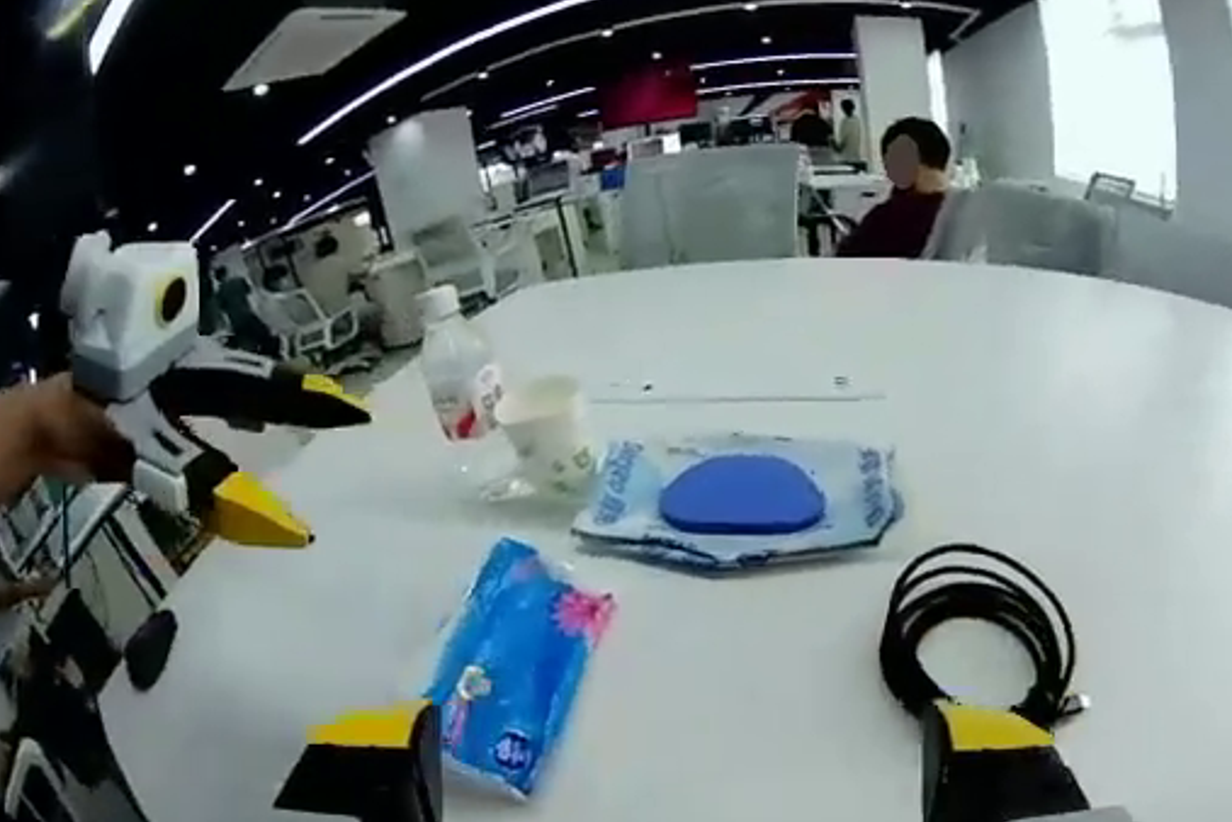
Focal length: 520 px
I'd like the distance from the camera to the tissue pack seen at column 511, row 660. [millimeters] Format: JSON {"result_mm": 258}
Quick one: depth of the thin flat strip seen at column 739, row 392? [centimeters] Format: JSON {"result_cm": 51.7}
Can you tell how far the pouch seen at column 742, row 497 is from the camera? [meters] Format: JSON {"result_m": 0.357}
